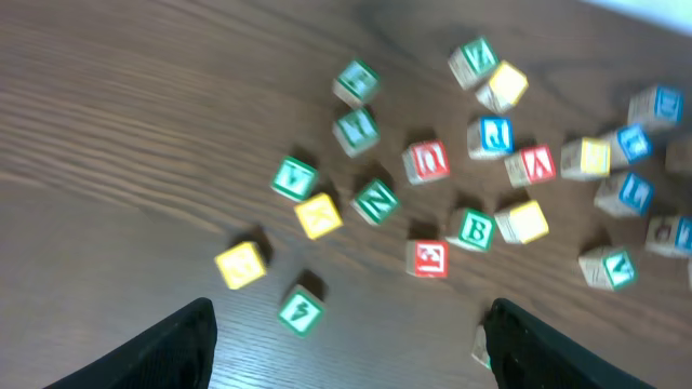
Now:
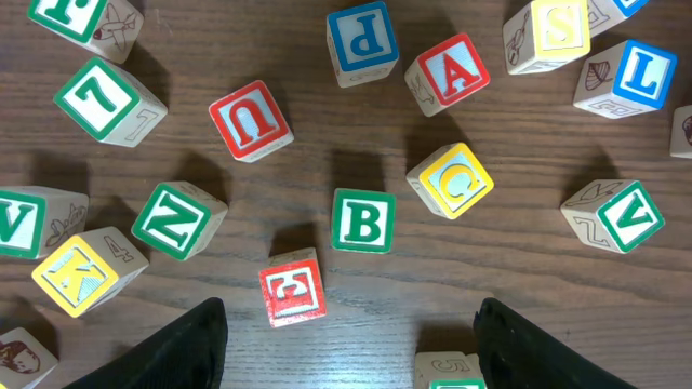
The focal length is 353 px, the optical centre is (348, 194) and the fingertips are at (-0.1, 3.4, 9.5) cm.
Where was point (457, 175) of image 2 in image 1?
[530, 220]
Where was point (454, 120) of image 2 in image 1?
[527, 193]
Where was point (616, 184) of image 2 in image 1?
[613, 248]
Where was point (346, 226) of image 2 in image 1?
[467, 229]
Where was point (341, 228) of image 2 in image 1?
[463, 230]
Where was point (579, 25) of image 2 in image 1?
[605, 161]
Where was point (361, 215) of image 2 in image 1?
[476, 226]
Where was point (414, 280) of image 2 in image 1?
[487, 278]
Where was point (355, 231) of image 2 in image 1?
[472, 234]
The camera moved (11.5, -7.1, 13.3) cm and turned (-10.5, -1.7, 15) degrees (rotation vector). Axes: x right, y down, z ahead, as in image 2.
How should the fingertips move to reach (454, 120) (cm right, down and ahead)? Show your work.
Match in image 1: (527, 193)
Lens distortion: small
With the camera's turn undone = (527, 193) rotated by (10.5, 1.7, -15) degrees = (531, 77)
Disparity in x = 531 - 454 = 77 px
Pixels from centre = 531 - 348 = 183 px
Depth = (focal length · move right - pixels from centre · move ahead) / disparity = (353 · 11.5 - 183 · 13.3) / 77 = (4059.5 - 2433.9) / 77 = 1625.6 / 77 = 21.1 cm
Right of the camera = (x - centre x) · depth / focal length = (454 - 348) · 21.1 / 353 = 6.3 cm
Down from the camera = (y - centre y) · depth / focal length = (120 - 194) · 21.1 / 353 = -4.4 cm
From the fingertips = (right, down, depth) - fingertips = (6.3, -4.4, 21.1) - (-0.1, 3.4, 9.5) = (6.4, -7.8, 11.6) cm
Between the fingers? no
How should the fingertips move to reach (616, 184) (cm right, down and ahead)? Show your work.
Match in image 1: (613, 248)
Lens distortion: small
With the camera's turn undone = (613, 248) rotated by (10.5, 1.7, -15) degrees = (628, 110)
Disparity in y = 110 - 184 = -74 px
Pixels from centre = 110 - 194 = -84 px
Depth = (focal length · move down - pixels from centre · move ahead) / disparity = (353 · (-7.1) - (-84) · 13.3) / (-74) = (-2506.3 - (-1117.2)) / (-74) = -1389.1 / (-74) = 18.8 cm
Right of the camera ≈ 14.5 cm
Down from the camera ≈ -0.6 cm
From the fingertips = (right, down, depth) - fingertips = (14.5, -0.6, 18.8) - (-0.1, 3.4, 9.5) = (14.6, -4.0, 9.3) cm
Between the fingers? no
